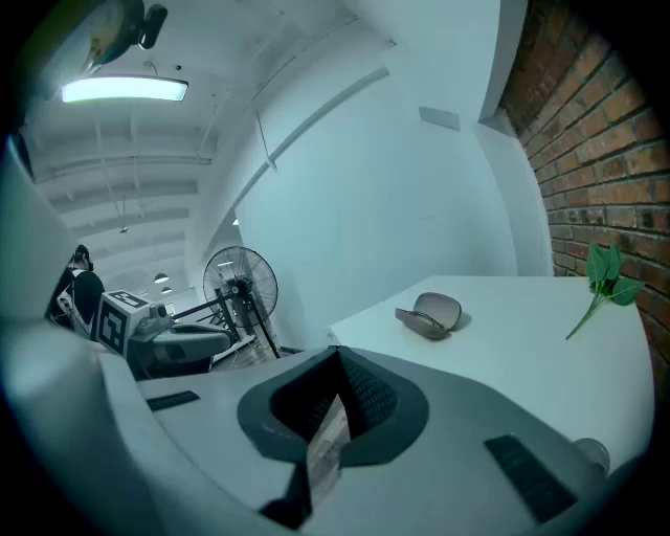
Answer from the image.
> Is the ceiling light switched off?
No, it's lit.
> Find the difference in distance from the camera, pixel (334, 198) versus the case at (432, 313).
Roughly 0.699 meters
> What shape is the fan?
The fan is round.
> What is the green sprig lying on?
A white tabletop
